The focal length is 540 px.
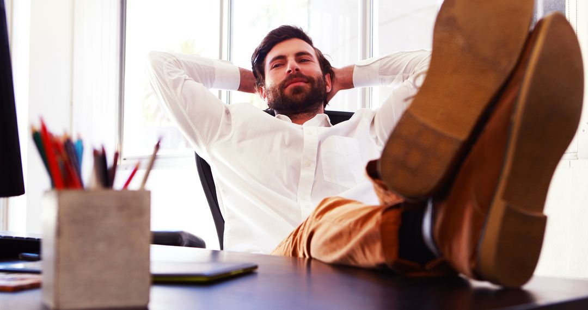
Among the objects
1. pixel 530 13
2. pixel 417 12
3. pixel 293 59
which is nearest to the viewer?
pixel 530 13

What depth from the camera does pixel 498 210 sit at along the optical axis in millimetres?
533

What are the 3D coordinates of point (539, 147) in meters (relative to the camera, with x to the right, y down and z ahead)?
(0.25, -0.01, 0.55)

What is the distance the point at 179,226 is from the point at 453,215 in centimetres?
304

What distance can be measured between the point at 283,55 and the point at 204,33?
1.62m

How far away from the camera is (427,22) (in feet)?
8.87

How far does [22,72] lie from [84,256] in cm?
330

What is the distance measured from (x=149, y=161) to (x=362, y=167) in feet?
4.46

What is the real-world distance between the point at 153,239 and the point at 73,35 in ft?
9.23

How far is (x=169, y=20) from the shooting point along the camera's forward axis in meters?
3.63

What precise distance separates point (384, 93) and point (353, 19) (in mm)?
449

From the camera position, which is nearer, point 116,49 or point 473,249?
point 473,249

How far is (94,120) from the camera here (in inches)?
146

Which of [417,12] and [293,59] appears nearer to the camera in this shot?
[293,59]

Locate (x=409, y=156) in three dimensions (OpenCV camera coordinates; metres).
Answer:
(0.13, 0.00, 0.60)

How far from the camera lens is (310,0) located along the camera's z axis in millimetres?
3139

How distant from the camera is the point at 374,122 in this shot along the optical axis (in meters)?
1.80

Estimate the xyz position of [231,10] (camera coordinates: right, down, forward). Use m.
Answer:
(-0.41, -0.95, 3.54)

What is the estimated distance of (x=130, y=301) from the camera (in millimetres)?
399

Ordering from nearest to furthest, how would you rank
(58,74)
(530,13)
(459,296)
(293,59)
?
(459,296)
(530,13)
(293,59)
(58,74)

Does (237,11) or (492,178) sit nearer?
(492,178)

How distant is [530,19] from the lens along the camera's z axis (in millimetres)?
599

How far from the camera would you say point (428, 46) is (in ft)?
8.93
